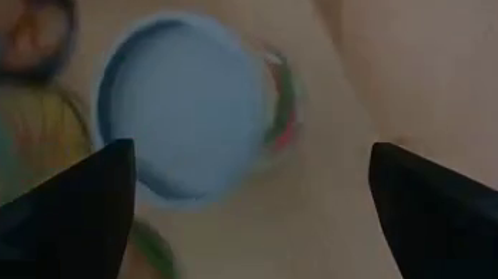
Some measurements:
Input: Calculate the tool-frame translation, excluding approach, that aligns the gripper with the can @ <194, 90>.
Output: Translate 19 mm to the left and 2 mm up.
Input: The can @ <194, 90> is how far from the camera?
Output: Maybe 152 mm.
